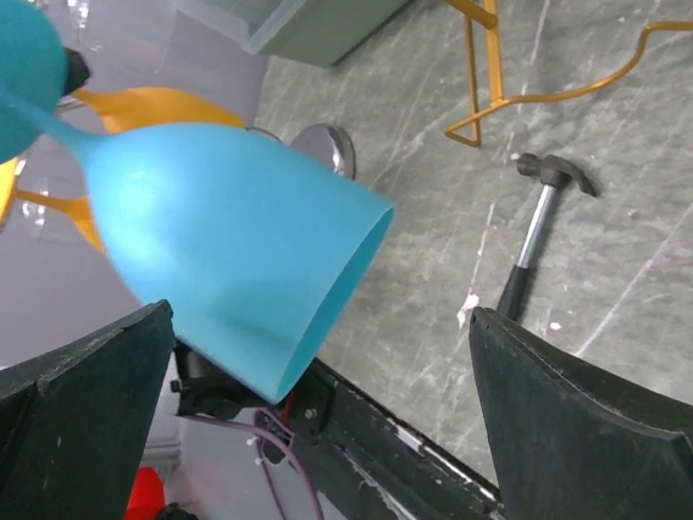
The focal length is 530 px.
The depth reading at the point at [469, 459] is 44 cm.
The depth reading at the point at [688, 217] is 33 cm.
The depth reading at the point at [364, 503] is 52 cm.
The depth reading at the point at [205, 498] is 80 cm.
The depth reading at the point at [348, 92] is 64 cm.
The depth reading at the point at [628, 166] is 36 cm.
